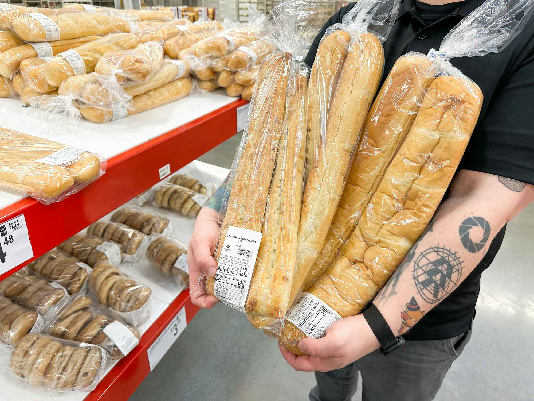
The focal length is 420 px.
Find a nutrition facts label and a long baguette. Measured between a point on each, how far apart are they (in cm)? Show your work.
Nutrition facts label: at (236, 265), depth ≈ 61.3 cm
Long baguette: at (405, 197), depth ≈ 63.1 cm
Offset across the image ≈ 27.4 cm
Depth offset = 63.1 − 61.3 = 1.8 cm
Total distance = √(offset across the image² + depth offset²) = √(27.4² + 1.8²) = 27.5 cm
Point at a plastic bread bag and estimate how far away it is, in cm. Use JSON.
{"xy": [57, 363], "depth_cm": 94.7}
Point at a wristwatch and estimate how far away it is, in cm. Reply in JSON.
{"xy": [381, 330], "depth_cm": 62.7}
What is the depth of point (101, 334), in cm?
104.4
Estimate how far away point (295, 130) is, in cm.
69.9
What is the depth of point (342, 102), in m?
0.67
